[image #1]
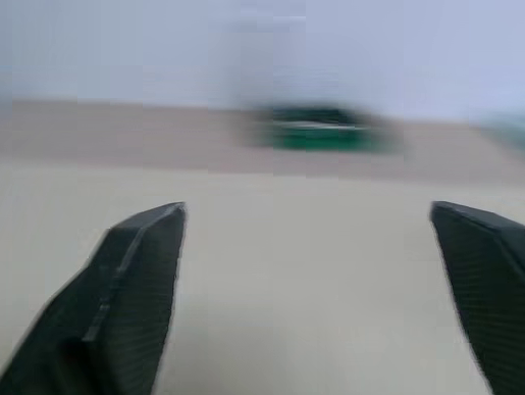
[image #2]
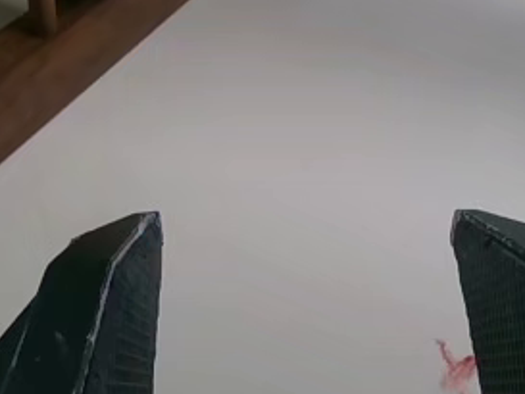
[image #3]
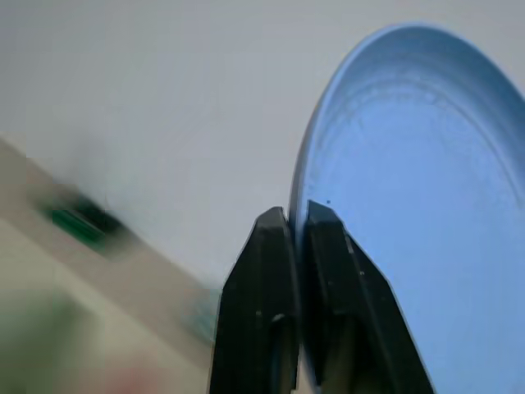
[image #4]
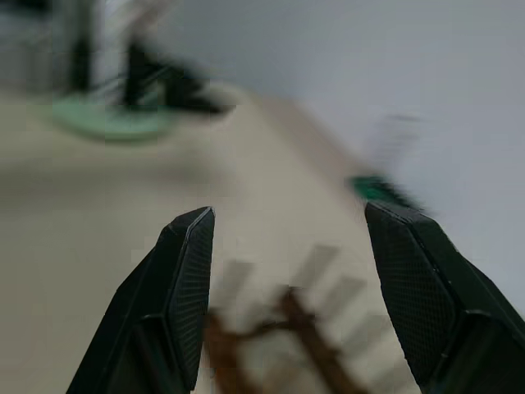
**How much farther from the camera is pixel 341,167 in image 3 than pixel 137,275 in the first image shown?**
5.5 cm

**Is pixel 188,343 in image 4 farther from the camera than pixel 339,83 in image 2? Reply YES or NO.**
NO

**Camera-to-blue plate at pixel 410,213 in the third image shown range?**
About 13.7 cm

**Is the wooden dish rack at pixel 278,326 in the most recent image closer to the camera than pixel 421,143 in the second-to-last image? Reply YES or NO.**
NO

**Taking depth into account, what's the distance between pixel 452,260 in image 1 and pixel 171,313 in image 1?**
About 6.4 cm

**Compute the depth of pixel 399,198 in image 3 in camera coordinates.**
About 13.5 cm

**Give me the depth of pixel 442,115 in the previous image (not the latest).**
About 16.2 cm

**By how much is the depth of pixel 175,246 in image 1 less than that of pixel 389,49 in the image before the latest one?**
4.2 cm

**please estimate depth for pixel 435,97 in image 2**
About 26.2 cm

